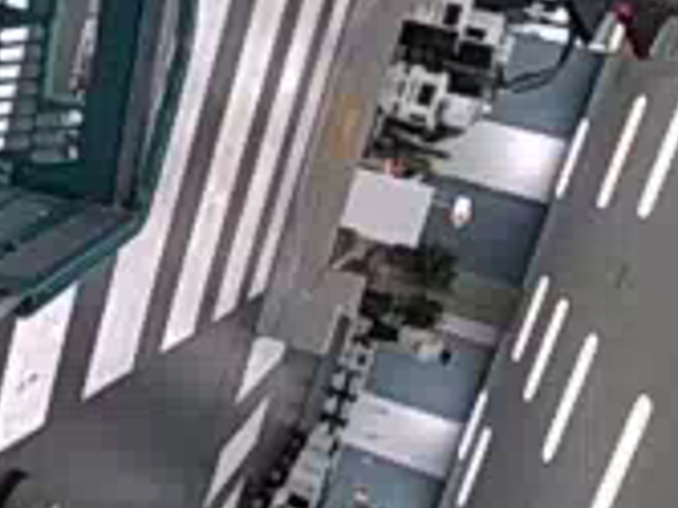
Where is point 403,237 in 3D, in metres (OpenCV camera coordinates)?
(0.554, -0.142, 8.691)

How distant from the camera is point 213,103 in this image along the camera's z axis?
339.9 centimetres

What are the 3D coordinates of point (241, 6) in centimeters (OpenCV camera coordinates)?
(-37.6, -92.3, 335.5)

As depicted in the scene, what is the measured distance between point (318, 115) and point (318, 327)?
189.9 centimetres

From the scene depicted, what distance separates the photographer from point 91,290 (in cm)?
276.8

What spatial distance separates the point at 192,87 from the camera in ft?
10.158

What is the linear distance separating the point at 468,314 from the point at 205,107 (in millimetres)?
10901

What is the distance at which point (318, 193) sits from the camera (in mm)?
6257

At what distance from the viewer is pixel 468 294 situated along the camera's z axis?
13881mm

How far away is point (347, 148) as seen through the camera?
674.9cm

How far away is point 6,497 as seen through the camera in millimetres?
2563

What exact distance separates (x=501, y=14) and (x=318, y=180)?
12.200ft

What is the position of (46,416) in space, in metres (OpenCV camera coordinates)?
(-0.940, 0.525, 2.711)

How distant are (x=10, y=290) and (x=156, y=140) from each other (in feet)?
0.439

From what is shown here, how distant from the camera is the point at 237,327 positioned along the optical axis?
517.8 cm

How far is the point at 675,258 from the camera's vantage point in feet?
26.395
